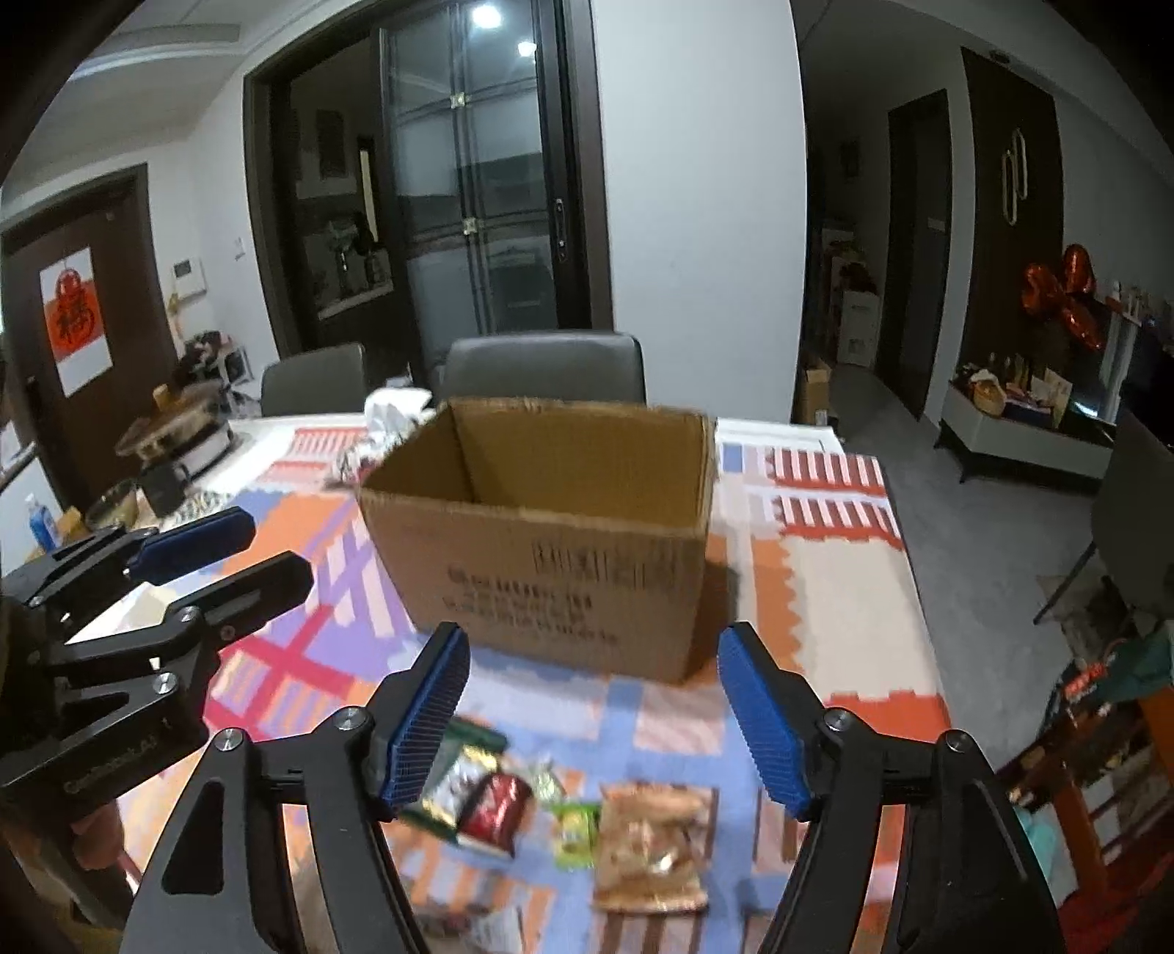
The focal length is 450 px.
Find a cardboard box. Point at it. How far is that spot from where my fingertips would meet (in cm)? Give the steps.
Where the fingertips would meet: at (597, 630), depth ≈ 12.9 cm
Cardboard box: at (552, 528), depth ≈ 24.4 cm
Ahead = object depth − fingertip depth = 24.4 − 12.9 = 11.5 cm
Right of the fingertips ≈ -2.4 cm
Down from the fingertips ≈ -2.4 cm
Distance = √(ahead² + right² + down²) = √(11.5² + (-2.4)² + (-2.4)²) = 12.0 cm
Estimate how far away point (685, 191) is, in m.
1.07
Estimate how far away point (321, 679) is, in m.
0.33
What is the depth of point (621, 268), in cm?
125.8
